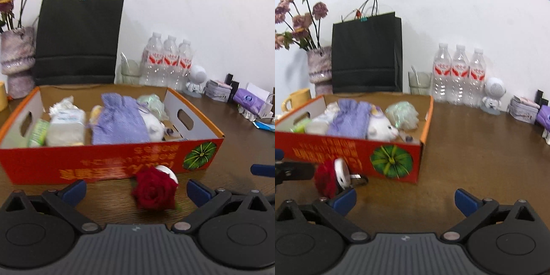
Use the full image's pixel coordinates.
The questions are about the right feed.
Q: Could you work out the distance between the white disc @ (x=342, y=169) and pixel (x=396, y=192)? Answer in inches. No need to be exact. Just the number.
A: 3
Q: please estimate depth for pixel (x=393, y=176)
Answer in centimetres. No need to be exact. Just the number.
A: 22
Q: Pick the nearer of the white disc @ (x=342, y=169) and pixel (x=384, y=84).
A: white disc @ (x=342, y=169)
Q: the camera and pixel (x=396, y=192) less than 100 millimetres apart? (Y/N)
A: N
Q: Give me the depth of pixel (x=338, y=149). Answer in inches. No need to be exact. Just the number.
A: 8
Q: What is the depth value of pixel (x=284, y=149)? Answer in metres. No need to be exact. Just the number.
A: 0.24
